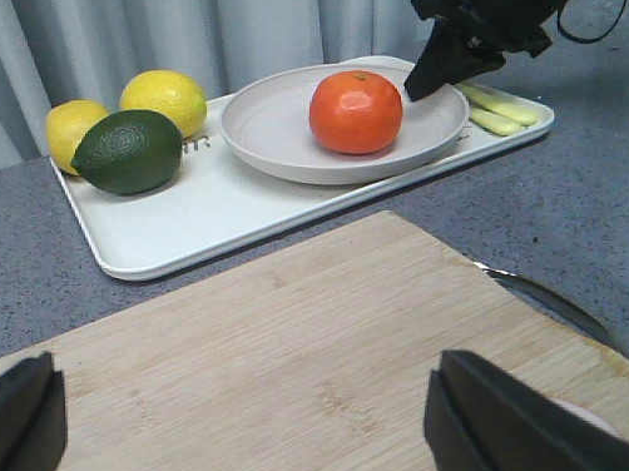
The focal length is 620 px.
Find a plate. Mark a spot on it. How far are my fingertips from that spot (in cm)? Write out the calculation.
Where the fingertips would meet: pixel (240, 426), depth ~ 11.6 cm
Plate: pixel (265, 119), depth ~ 58.4 cm
Forward = object depth - fingertip depth = 58.4 - 11.6 = 46.8 cm
Right of the fingertips ~ 2.2 cm
Down from the fingertips ~ -15.7 cm
Straight-line distance = sqrt(forward**2 + right**2 + down**2) = sqrt(46.8**2 + 2.2**2 + (-15.7)**2) = 49.4 cm
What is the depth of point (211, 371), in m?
0.297
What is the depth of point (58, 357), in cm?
32.0
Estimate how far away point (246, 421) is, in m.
0.268
